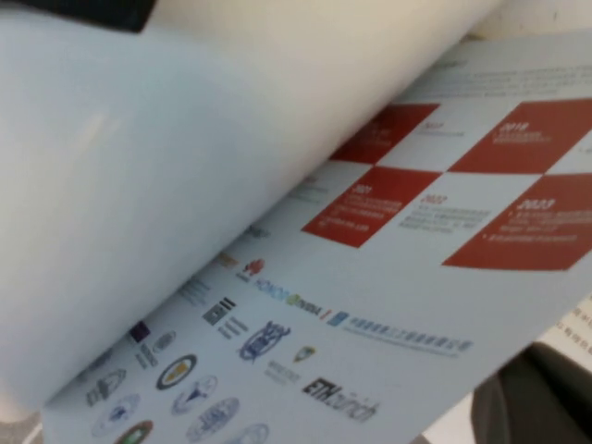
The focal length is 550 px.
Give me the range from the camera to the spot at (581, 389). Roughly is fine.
about 9 cm

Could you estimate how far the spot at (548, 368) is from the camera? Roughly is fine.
about 9 cm

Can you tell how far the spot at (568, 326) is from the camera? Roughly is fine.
about 26 cm

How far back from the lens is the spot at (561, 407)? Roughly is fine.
about 9 cm

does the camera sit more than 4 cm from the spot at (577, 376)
yes

